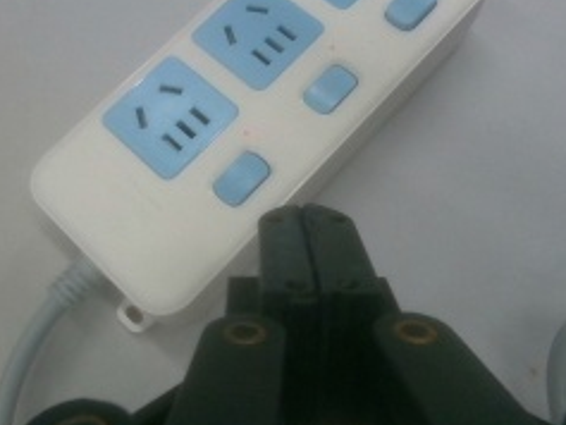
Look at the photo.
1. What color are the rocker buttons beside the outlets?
Light blue
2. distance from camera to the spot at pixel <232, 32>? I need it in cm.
17.8 centimeters
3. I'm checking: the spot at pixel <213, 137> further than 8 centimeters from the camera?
Yep
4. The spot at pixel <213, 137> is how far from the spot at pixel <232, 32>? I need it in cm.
4.0 centimeters
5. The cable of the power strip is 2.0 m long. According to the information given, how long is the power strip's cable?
2.0 m
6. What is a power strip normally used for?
Plugging in several electrical devices
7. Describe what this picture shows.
A black robot gripper with its fingers together points at a white power strip with blue sockets and buttons, lying on a pale surface.
